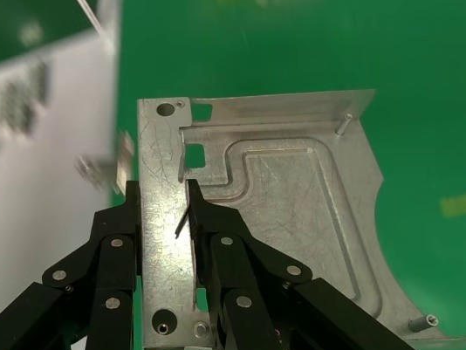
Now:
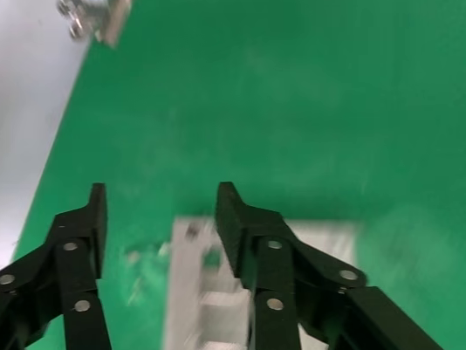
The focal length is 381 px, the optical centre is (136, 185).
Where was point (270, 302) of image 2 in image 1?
on the gripper
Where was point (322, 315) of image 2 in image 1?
on the gripper
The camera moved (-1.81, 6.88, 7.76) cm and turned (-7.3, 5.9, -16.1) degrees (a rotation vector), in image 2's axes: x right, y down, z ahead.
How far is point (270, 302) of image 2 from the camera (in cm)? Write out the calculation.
In image 1: it moves with the camera, so can't triangulate
Estimated depth ≈ 9.6 cm
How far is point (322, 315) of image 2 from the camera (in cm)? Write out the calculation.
In image 1: it moves with the camera, so can't triangulate
Estimated depth ≈ 11.1 cm
